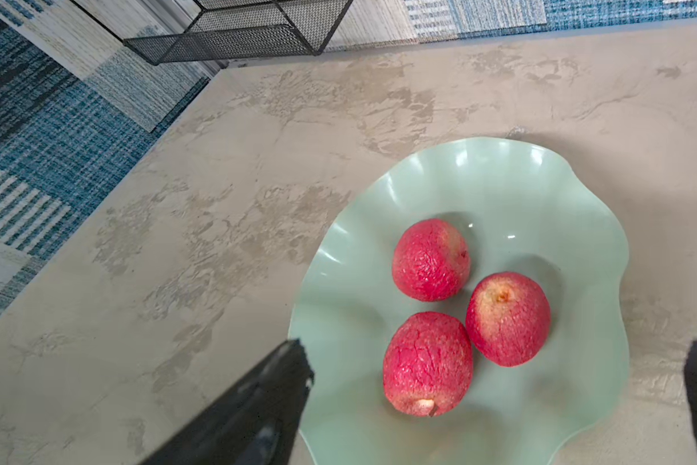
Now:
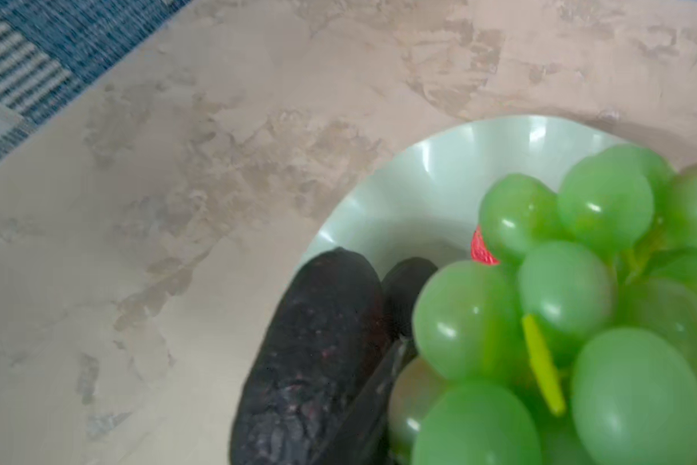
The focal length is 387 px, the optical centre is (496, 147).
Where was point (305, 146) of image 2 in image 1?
[290, 212]
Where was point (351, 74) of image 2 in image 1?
[319, 149]
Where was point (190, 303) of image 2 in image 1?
[214, 354]
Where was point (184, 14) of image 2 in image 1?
[168, 135]
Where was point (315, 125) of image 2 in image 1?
[295, 195]
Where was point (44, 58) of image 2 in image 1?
[47, 200]
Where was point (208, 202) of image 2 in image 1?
[215, 275]
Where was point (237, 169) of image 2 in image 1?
[235, 244]
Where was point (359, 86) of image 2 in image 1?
[327, 157]
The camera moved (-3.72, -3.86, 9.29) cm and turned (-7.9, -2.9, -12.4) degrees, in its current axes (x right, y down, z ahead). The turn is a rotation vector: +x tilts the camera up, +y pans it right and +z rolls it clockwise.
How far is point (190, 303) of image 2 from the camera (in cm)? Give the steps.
Match in image 1: (214, 354)
Lens distortion: small, but non-square pixels can throw off triangulation
Estimated depth ≈ 27.8 cm
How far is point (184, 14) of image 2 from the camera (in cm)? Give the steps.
Match in image 1: (168, 135)
Lens distortion: small, but non-square pixels can throw off triangulation
Estimated depth ≈ 52.3 cm
